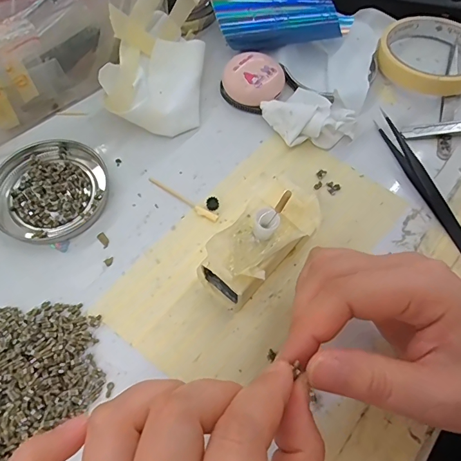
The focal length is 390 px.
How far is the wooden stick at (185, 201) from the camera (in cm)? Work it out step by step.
Endpoints: (149, 180), (217, 219)
Real size: about 5.5 cm
Size in pixels = sqrt((217 - 149)^2 + (219 - 180)^2) = 78 px
Depth = focal length * real size / size in pixels = 390 * 5.5 / 78 = 27.5 cm
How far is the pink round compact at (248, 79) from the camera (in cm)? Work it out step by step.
Endpoints: (220, 82), (285, 82)
Real size: about 5.2 cm
Size in pixels = 285 - 220 = 65 px
Depth = focal length * real size / size in pixels = 390 * 5.2 / 65 = 31.2 cm
